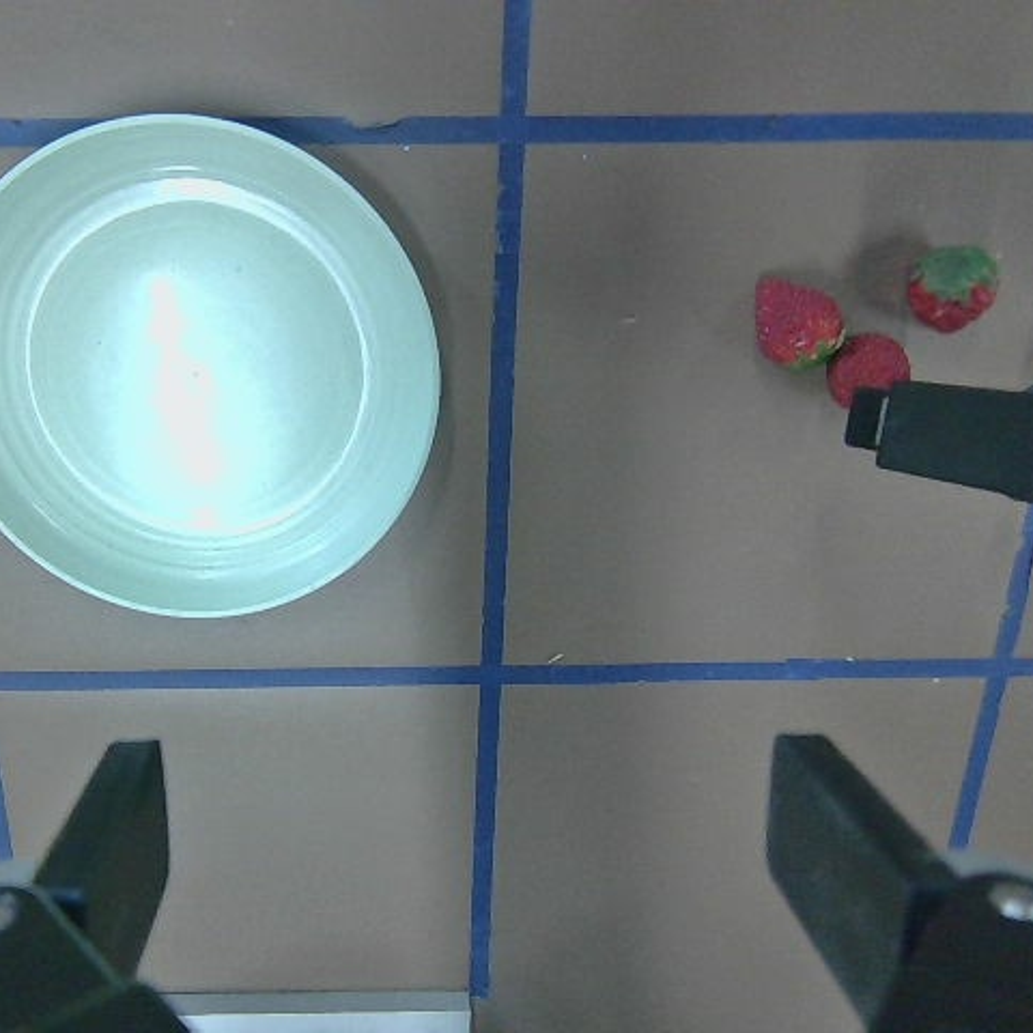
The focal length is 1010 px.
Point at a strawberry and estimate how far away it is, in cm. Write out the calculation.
Pixel: (952, 285)
Edges: (924, 257), (980, 313)
Span in the image = √((980 − 924)² + (313 − 257)²) = 79 px
Physical span ≈ 3.0 cm
Distance = focal length × physical span ÷ span in the image = 1010 × 3.0 ÷ 79 = 38.4 cm
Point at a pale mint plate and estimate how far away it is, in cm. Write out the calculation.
Pixel: (184, 356)
Edges: (75, 583), (294, 146)
Span in the image = √((294 − 75)² + (583 − 146)²) = 489 px
Physical span ≈ 19.6 cm
Distance = focal length × physical span ÷ span in the image = 1010 × 19.6 ÷ 489 = 40.5 cm
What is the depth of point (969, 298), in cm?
38.1
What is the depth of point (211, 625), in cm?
45.7
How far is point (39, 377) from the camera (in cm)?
40.6
